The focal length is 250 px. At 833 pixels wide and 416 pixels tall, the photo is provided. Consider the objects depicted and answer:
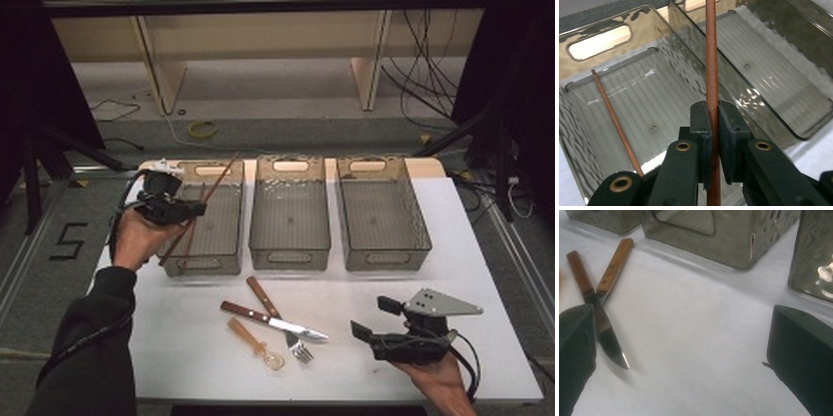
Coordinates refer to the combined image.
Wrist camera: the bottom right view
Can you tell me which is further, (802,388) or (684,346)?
(684,346)

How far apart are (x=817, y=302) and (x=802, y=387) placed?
0.152 m

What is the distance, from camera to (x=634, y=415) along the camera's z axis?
16.9 centimetres

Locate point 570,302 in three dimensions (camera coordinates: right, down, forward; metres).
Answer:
(-0.133, -0.011, 0.251)

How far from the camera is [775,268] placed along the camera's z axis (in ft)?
0.833

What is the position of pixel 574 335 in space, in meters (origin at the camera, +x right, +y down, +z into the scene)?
(-0.037, 0.007, 0.073)

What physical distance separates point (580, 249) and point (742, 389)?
272 mm

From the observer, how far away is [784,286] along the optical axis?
23.7cm

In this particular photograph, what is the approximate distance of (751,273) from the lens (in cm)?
25.3

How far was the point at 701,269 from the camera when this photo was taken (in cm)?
26.4

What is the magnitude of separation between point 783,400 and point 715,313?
0.280 ft

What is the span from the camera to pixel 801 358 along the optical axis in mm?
86

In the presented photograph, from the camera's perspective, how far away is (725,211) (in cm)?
21.7

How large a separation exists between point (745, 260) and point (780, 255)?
0.044 meters

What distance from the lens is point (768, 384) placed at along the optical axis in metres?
0.178

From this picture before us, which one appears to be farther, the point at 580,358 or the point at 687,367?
the point at 687,367

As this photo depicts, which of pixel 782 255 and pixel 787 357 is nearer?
pixel 787 357
